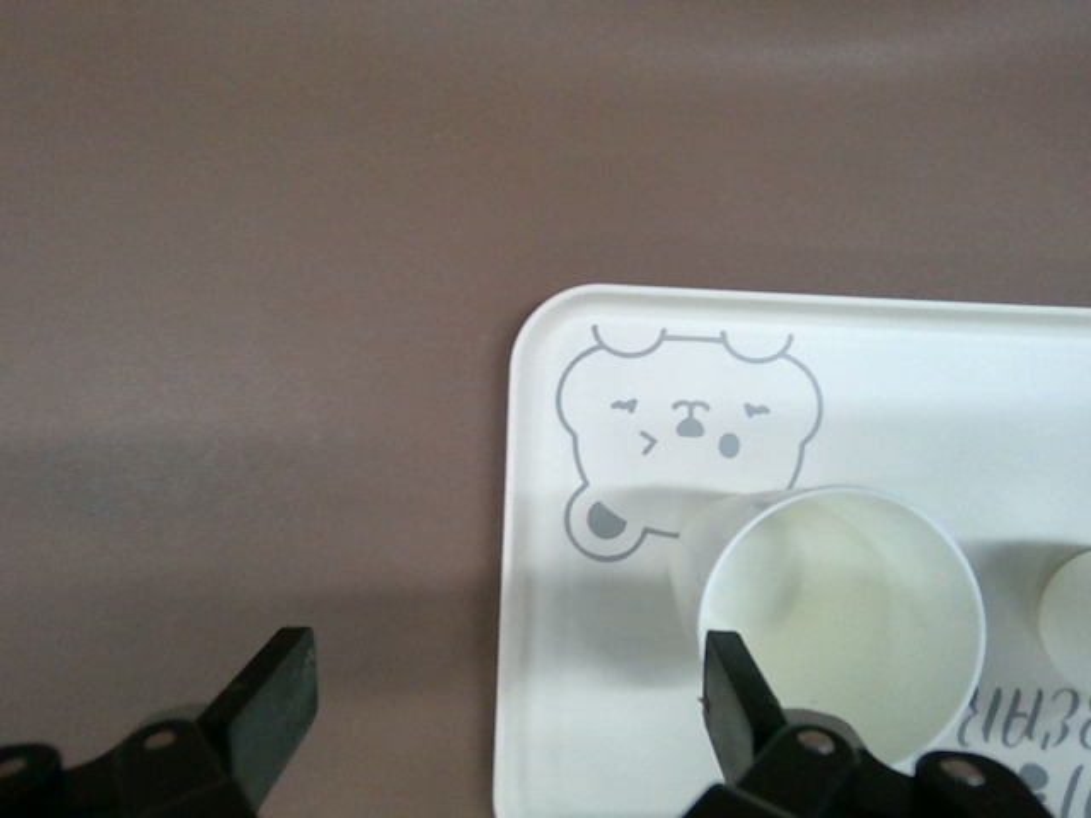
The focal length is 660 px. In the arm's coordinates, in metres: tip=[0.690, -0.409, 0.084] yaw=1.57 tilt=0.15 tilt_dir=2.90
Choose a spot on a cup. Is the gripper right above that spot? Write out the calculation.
Cup: at (1066, 597)
Spot straight below the gripper: (516, 593)
Gap right in the image ≈ 0.209 m
Gap up in the image ≈ -0.006 m
Image right, in the arm's axes = (cos(yaw), sin(yaw)) = (cos(1.57), sin(1.57)) = (0.001, 1.000)
Image up, in the arm's axes = (-sin(yaw), cos(yaw)) = (-1.000, 0.001)
Move = gap right × image right + gap up × image up = 0.209 × (0.001, 1.000) + (-0.006) × (-1.000, 0.001) = (0.006, 0.209) m
Goal = tip + move = (0.690, -0.409) + (0.006, 0.209) = (0.696, -0.200) m
Length of the move = √(0.006² + 0.209²) = 0.209 m
Lined up (within 0.02 m)? 0.209 ≥ 0.02, so no
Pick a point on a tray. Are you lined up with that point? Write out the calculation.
Tray: at (657, 401)
Spot straight below the gripper: (516, 593)
Gap right in the image ≈ 0.056 m
Gap up in the image ≈ 0.072 m
Image right, in the arm's axes = (cos(yaw), sin(yaw)) = (cos(1.57), sin(1.57)) = (0.001, 1.000)
Image up, in the arm's axes = (-sin(yaw), cos(yaw)) = (-1.000, 0.001)
Move = gap right × image right + gap up × image up = 0.056 × (0.001, 1.000) + 0.072 × (-1.000, 0.001) = (-0.072, 0.056) m
Goal = tip + move = (0.690, -0.409) + (-0.072, 0.056) = (0.618, -0.353) m
Length of the move = √((-0.072)² + 0.056²) = 0.091 m
Lined up (within 0.02 m)? 0.091 ≥ 0.02, so no
